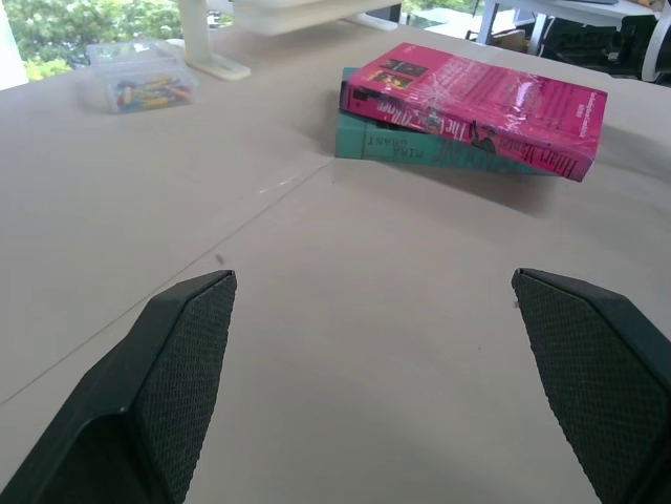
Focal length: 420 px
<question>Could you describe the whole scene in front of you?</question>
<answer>I'm looking across a pale tabletop, with my two dark gripper fingers at the left and right edges. Two books are stacked at an angle towards the far right, and a clear plastic box of small colourful items sits at the far left. Greenery shows in the background, along with parts of some white furniture or equipment.</answer>
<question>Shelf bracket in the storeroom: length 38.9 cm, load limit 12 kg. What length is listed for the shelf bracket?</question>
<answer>38.9 cm</answer>
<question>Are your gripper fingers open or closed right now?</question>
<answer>Open</answer>
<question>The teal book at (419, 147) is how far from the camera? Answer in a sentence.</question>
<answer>It's 0.362 m away.</answer>
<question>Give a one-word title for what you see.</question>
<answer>Books</answer>
